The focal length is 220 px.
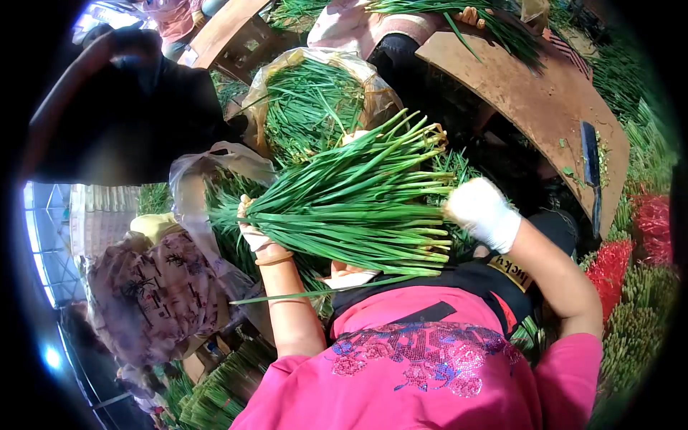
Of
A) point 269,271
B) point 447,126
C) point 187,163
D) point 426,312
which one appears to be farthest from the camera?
point 447,126

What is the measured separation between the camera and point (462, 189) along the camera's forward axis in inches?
11.64

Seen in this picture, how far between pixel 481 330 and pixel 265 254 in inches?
14.45

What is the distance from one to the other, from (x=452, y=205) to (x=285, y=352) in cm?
36.0

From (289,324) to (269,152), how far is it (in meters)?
0.671

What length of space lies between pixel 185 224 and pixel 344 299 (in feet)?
1.689

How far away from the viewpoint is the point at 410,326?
24.3 cm

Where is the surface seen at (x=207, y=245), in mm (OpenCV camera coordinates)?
(-460, 94, 586)

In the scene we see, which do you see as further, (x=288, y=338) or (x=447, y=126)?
(x=447, y=126)

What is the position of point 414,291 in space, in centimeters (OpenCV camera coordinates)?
(10.2, 12.2, 33.2)

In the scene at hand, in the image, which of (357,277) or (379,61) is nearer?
(357,277)

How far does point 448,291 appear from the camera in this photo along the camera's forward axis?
0.324 m

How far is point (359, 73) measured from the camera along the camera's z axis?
0.461m

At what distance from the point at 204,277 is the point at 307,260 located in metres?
0.370

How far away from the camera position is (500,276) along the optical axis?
1.179 feet

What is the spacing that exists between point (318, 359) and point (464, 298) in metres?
0.255

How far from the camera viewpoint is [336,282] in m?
0.438

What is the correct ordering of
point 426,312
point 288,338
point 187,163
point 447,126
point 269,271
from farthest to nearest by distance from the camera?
point 447,126, point 187,163, point 269,271, point 288,338, point 426,312

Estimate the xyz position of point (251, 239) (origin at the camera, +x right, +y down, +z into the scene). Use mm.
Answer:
(-189, 45, 384)

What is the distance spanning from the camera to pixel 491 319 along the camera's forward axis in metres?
0.298

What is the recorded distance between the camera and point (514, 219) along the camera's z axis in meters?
0.266

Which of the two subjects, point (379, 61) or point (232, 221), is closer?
point (232, 221)

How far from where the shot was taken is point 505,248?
0.269 metres
